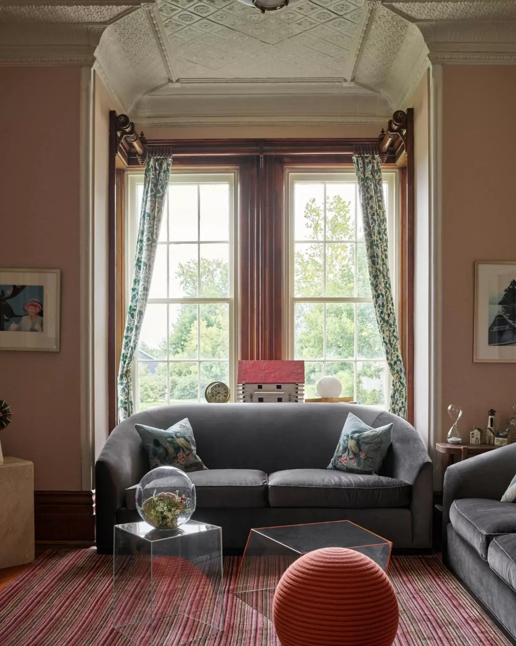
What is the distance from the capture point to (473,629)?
3.07 metres

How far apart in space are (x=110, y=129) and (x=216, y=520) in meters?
3.33

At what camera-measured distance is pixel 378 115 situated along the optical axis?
18.9ft

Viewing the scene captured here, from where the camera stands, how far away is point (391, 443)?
15.0 feet

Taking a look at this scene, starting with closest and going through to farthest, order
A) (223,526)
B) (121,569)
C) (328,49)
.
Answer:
(121,569), (223,526), (328,49)

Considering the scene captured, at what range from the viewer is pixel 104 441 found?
5.00m

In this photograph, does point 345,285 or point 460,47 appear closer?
point 460,47

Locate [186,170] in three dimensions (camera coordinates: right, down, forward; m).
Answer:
(-0.68, -1.44, 5.78)

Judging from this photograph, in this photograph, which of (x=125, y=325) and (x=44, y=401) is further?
(x=125, y=325)

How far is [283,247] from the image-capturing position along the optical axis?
5746 millimetres

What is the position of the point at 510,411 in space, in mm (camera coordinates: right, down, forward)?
(1892, 665, 4566)

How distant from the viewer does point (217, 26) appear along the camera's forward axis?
15.0 feet

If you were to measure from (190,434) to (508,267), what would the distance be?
8.99ft

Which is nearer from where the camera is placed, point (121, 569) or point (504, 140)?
point (121, 569)

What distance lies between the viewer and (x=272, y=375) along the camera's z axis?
5281 millimetres

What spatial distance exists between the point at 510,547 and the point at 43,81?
4.42 m

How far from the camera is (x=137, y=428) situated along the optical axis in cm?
460

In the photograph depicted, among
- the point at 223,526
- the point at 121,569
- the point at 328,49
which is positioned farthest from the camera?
the point at 328,49

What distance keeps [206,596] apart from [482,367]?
105 inches

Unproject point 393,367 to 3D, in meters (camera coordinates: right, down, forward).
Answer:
(1.18, 0.39, 5.27)

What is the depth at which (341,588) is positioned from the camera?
102 inches

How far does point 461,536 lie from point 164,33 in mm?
4129

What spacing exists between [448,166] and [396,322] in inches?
57.9
